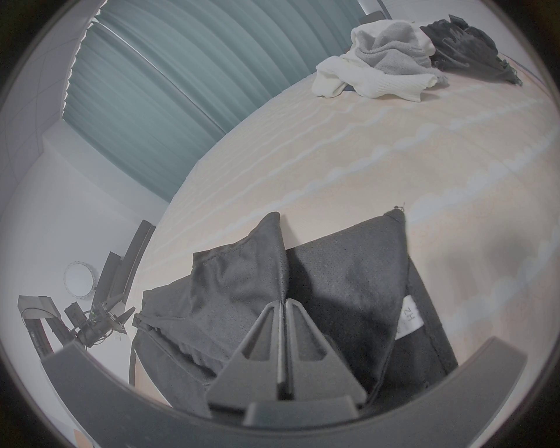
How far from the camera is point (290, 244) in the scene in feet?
0.472

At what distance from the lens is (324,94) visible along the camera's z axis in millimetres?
293

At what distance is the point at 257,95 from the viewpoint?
1.120m

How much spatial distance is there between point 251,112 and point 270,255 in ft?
5.217

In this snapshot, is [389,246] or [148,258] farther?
[148,258]

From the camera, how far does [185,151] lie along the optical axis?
1560 mm

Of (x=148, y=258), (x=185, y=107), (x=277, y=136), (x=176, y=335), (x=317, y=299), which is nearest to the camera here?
(x=317, y=299)

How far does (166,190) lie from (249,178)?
8.375ft

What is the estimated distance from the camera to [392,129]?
0.137 meters

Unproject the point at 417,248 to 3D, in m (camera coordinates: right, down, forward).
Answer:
(0.092, 0.016, 0.079)

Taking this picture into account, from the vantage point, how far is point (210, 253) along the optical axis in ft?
0.648

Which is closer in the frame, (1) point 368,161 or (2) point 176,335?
(1) point 368,161

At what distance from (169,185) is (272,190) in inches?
98.58

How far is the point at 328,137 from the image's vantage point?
0.662ft

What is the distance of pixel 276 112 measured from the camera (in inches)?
19.49

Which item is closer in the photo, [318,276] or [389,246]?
[389,246]

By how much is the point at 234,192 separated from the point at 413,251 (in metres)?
0.295

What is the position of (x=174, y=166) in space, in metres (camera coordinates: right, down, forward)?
(-1.412, -0.777, 1.716)

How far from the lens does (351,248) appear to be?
99 millimetres

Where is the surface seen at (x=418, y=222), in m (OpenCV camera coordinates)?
(0.100, -0.001, 0.085)

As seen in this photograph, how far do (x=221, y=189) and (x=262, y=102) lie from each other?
1.323 m

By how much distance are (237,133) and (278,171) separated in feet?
2.405

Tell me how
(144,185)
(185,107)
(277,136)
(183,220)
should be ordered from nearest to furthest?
1. (277,136)
2. (183,220)
3. (185,107)
4. (144,185)
